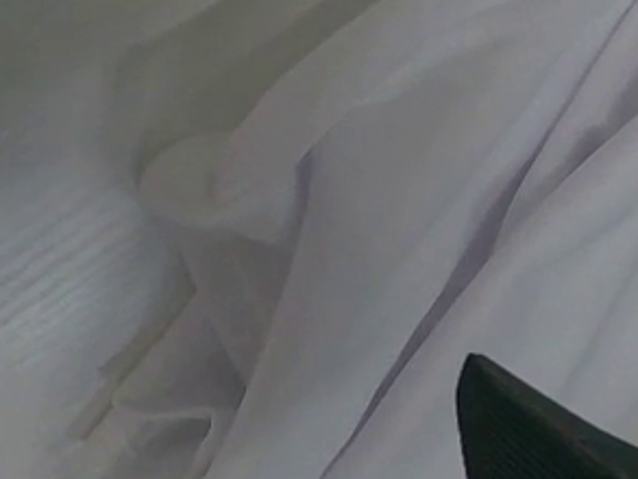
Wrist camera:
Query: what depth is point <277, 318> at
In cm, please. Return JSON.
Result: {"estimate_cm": 23.3}
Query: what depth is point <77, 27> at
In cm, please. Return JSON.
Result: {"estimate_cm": 18.0}
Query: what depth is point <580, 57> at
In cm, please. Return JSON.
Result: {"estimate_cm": 23.3}
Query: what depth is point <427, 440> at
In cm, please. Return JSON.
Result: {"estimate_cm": 26.2}
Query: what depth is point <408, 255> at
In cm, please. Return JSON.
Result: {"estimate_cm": 24.5}
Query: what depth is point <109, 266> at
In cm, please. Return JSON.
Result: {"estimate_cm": 20.5}
